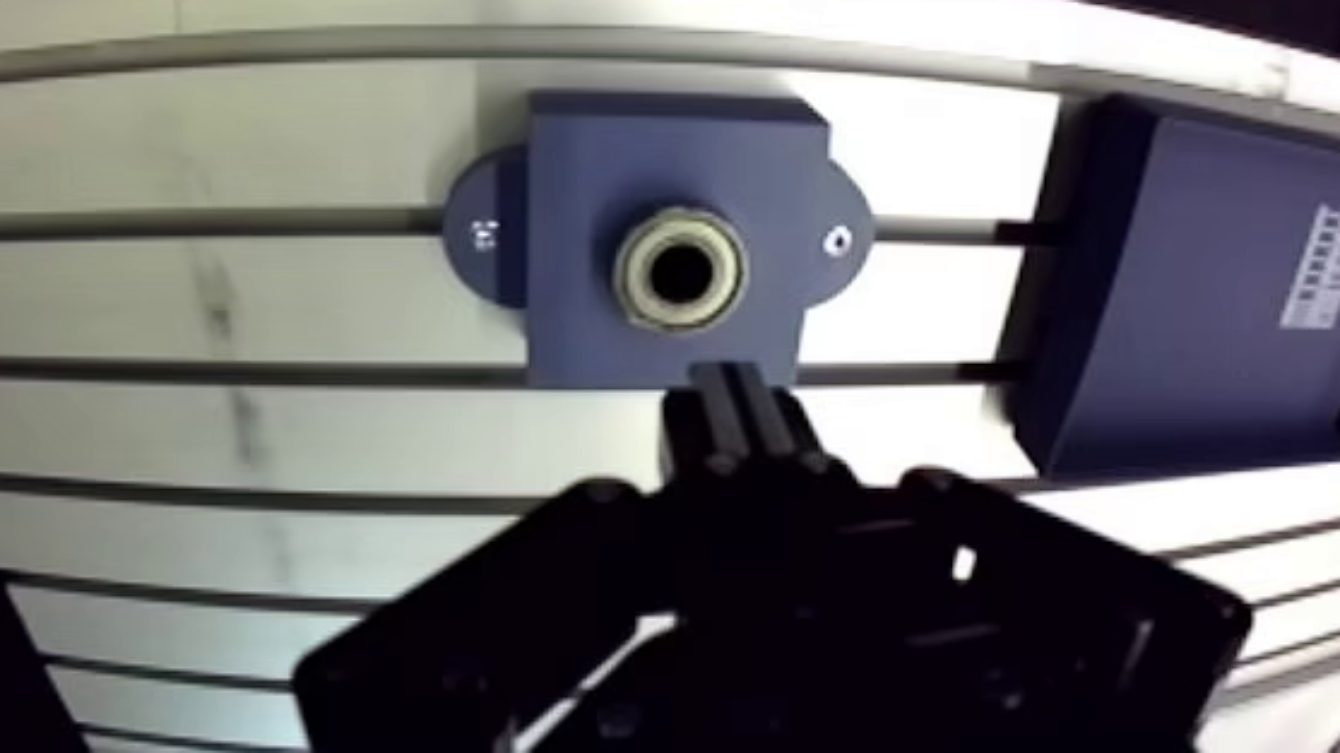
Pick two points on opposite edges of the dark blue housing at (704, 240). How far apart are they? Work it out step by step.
Actual size ~ 11.9 cm
Opposite edges: (443, 240), (874, 240)
Apparent size = 874 - 443 = 431 px
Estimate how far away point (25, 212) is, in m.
0.244
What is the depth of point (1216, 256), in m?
0.260
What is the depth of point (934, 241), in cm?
26.5
